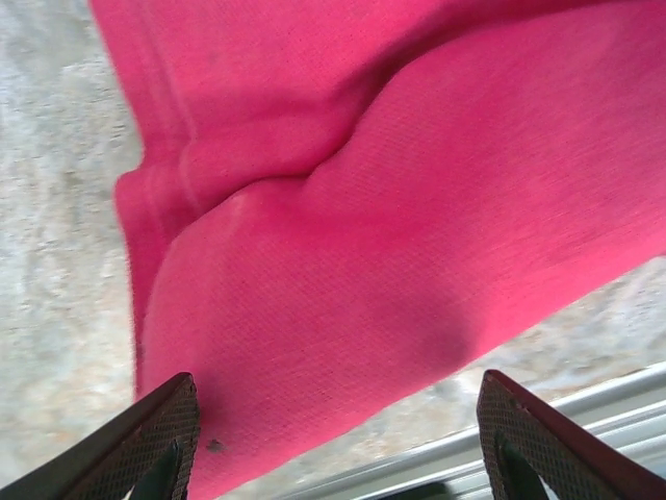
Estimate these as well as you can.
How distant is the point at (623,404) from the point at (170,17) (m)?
0.340 metres
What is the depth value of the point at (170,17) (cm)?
12.7 centimetres
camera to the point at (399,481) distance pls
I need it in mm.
321 millimetres
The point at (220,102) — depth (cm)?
13.9 centimetres
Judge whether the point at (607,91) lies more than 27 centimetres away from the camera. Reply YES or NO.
NO
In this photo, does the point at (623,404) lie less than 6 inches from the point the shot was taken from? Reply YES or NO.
NO
